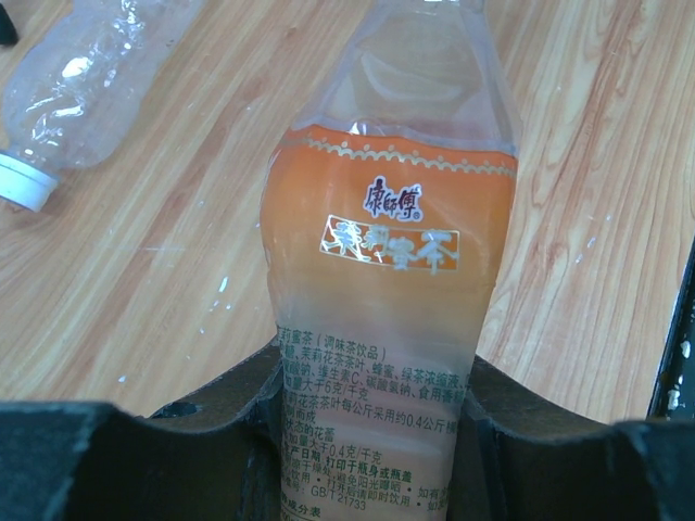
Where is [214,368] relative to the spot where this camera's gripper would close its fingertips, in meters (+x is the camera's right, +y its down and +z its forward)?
(-0.073, 0.035, 0.090)

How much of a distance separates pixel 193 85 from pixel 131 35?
4.7 centimetres

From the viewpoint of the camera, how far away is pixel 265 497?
0.245 ft

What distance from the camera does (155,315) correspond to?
0.841ft

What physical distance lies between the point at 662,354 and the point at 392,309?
184mm

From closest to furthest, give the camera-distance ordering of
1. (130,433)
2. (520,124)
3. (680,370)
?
(130,433), (680,370), (520,124)

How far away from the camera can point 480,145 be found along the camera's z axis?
8.1 centimetres

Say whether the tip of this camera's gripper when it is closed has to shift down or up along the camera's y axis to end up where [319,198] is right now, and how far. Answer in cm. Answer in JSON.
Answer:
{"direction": "up", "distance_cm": 3.0}

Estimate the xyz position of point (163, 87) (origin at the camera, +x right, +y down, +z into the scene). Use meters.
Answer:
(-0.121, -0.115, 0.317)

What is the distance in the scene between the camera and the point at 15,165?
260mm

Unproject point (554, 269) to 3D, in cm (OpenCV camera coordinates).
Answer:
(10.1, 0.4, 22.3)

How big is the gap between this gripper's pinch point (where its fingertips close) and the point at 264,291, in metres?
0.11

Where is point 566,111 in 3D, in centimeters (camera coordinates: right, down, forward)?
(12.1, -8.3, 25.3)

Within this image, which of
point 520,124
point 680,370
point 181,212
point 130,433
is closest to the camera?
point 130,433

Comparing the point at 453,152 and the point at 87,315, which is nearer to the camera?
the point at 453,152

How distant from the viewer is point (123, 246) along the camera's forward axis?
10.88 inches

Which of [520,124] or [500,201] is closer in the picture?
[500,201]

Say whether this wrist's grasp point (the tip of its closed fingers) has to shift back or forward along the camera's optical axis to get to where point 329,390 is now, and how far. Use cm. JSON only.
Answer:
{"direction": "back", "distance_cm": 6.8}

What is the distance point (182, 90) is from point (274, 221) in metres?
0.27

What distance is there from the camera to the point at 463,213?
0.252ft

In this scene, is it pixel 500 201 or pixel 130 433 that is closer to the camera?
pixel 130 433

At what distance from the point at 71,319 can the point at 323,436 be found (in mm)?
236

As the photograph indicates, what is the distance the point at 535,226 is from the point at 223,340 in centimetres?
16.9

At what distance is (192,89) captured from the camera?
311mm

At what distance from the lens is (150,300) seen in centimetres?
26.0

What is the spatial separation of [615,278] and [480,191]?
0.574ft

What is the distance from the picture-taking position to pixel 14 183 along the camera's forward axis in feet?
0.85
